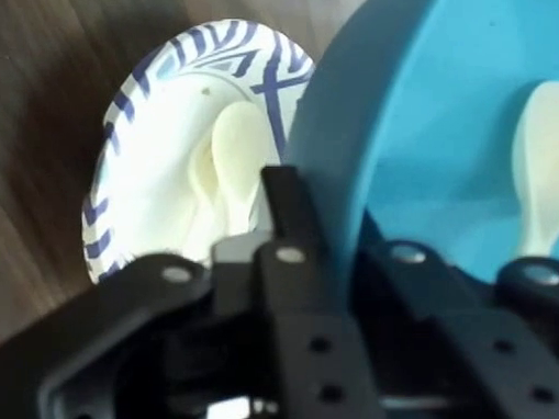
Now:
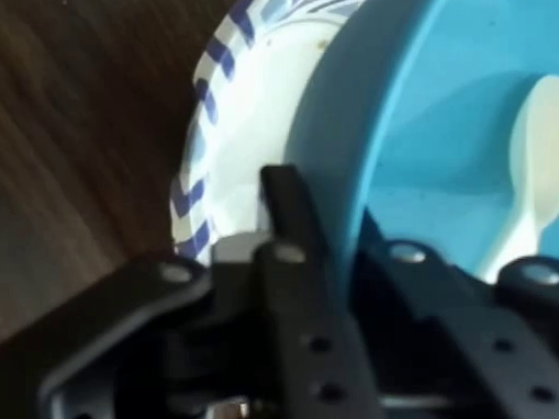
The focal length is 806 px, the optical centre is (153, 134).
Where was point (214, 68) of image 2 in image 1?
[119, 114]
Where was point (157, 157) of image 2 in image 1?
[72, 178]
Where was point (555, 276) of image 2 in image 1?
on the gripper
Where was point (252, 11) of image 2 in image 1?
[149, 72]
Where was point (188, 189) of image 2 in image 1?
[96, 204]
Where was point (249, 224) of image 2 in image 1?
[142, 231]
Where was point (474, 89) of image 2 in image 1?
moved
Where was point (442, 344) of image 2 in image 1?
on the gripper
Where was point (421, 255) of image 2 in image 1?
on the gripper
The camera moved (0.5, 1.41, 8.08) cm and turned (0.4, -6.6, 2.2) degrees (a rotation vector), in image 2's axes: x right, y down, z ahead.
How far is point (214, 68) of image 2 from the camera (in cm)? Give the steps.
In image 1: (119, 114)
Lens distortion: small
With the camera's turn undone = (119, 114) rotated by (-0.4, 6.6, -2.2) degrees = (211, 119)
Parallax in y = 119 − 68 = 51 px
Pixels from centre = 119 − 134 = -15 px
Depth = (focal length × move down − pixels from centre × move ahead) / parallax = (806 × 1.41 − (-15) × 8.08) / 51 = (1136.46 − (-121.2)) / 51 = 1257.66 / 51 = 24.7 cm
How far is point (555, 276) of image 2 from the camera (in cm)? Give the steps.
In image 1: it moves with the camera, so can't triangulate
Depth ≈ 11.9 cm
